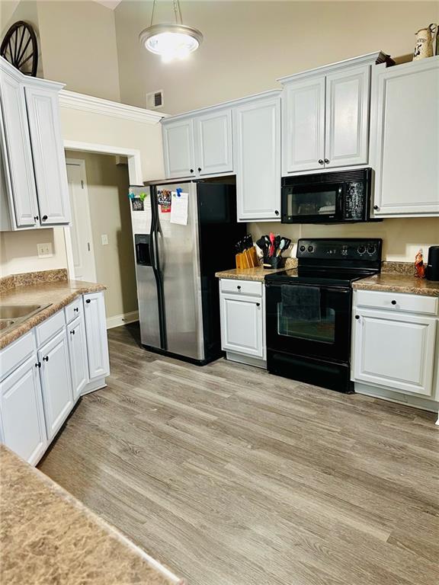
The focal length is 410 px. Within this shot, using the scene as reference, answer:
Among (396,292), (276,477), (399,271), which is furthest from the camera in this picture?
(399,271)

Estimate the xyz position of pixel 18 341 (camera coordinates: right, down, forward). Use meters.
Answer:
(-0.99, 0.24, 2.03)

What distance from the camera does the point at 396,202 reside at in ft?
9.60

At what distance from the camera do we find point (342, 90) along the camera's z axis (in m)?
3.04

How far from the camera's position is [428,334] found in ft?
8.79

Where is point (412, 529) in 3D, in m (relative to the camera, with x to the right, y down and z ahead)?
(0.85, 1.05, 1.81)

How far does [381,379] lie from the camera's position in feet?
9.66

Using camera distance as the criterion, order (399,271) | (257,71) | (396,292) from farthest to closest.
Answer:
(257,71)
(399,271)
(396,292)

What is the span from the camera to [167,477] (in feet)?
7.25

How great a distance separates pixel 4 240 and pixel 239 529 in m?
2.66

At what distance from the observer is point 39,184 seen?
3.09 meters

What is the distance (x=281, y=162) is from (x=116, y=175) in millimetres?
2511

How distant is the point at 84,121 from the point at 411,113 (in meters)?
2.74

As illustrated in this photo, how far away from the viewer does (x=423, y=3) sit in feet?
9.61

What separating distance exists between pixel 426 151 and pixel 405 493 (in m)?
2.13

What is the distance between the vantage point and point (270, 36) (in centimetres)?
380

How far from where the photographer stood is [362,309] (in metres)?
2.96

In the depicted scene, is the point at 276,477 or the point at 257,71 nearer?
the point at 276,477

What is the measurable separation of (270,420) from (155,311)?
1807mm

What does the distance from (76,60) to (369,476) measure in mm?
4951

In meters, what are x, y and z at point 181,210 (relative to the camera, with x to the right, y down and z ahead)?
(-0.33, -0.72, 3.62)

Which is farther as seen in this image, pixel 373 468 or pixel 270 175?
pixel 270 175
